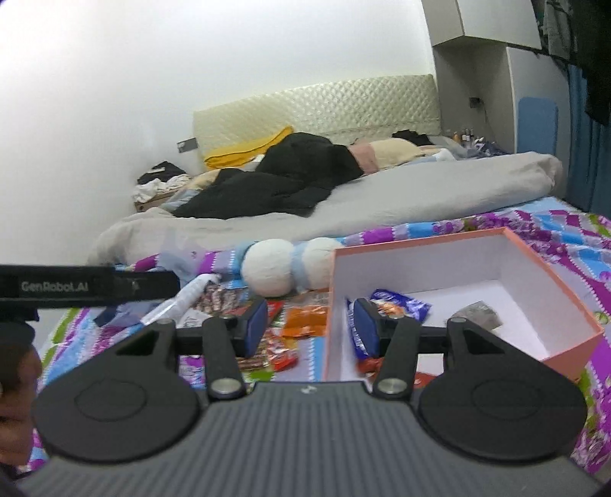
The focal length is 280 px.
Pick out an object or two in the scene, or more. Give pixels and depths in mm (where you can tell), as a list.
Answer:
- crumpled grey wrapper [477,315]
- blue snack bag [399,306]: 470 mm

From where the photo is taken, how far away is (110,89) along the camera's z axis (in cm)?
144.1

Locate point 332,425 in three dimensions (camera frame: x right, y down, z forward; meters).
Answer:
(0.004, 0.036, 0.045)

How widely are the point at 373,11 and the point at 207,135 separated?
159.3 cm

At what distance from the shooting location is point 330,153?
98.8 centimetres

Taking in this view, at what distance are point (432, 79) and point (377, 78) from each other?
17.39 inches

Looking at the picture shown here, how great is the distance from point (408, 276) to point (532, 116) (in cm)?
167.8

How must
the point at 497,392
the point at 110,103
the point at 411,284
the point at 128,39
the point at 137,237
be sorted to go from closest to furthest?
the point at 497,392, the point at 411,284, the point at 137,237, the point at 110,103, the point at 128,39

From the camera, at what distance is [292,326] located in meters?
0.48

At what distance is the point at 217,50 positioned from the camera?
1.74 meters

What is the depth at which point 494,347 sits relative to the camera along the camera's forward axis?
6.7 cm

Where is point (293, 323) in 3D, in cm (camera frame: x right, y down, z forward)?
(-2.8, 15.2, 47.9)

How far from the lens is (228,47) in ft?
5.69

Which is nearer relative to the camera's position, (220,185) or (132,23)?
(220,185)

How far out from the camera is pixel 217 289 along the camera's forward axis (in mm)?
602

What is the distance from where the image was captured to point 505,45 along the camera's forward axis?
122.2 cm

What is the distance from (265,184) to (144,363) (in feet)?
2.90

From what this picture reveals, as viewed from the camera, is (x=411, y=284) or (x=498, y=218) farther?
(x=498, y=218)
